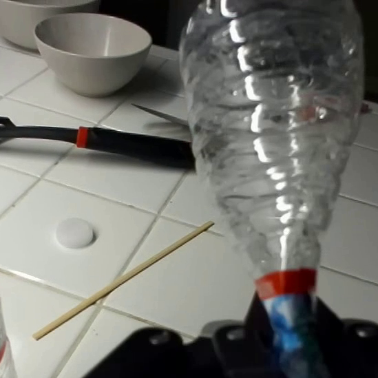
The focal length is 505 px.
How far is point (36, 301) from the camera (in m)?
0.357
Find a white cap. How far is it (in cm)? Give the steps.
Location: (75, 233)
Edge pixels: (55, 233), (96, 233)
Span in the image = 96 − 55 = 41 px
Real span ≈ 3.3 cm
Distance = focal length × real span ÷ span in the image = 505 × 3.3 ÷ 41 = 40.6 cm
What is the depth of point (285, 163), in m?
0.140
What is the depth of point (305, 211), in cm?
13.9
